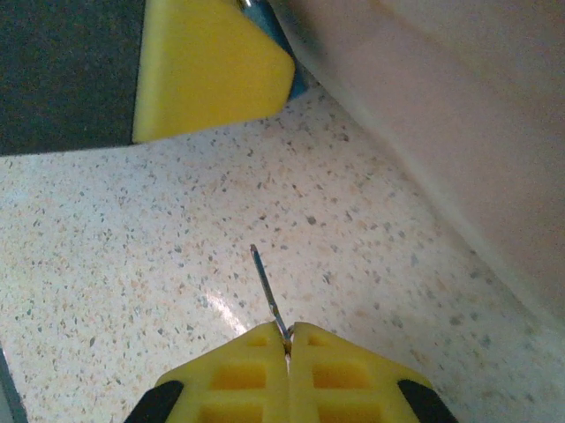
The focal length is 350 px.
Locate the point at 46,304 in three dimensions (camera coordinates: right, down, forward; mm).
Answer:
(-144, 54, 207)

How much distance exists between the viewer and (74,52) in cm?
6.2

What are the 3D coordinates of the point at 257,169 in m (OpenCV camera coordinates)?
(-0.012, -0.021, 0.159)

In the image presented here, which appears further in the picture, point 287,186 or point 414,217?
point 287,186

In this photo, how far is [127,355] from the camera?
0.559ft

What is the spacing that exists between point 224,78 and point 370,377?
69 millimetres

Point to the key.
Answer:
[265, 289]

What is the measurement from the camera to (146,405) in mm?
57

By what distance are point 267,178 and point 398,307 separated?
77 millimetres

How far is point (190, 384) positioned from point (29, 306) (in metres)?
0.209

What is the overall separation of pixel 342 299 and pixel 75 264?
0.163 m

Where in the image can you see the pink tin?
(459, 132)

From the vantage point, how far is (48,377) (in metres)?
0.192

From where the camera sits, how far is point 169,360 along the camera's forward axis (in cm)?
15.8

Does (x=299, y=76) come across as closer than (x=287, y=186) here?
Yes

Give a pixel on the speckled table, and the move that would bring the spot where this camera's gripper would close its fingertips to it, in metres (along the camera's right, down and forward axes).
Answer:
(115, 238), offset (-0.095, -0.022, 0.099)

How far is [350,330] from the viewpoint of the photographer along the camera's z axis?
126 mm

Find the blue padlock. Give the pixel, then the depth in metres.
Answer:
(299,82), 0.089 metres

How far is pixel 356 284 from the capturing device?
129 mm

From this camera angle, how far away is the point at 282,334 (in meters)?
0.086

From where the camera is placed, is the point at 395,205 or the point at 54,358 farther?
the point at 54,358
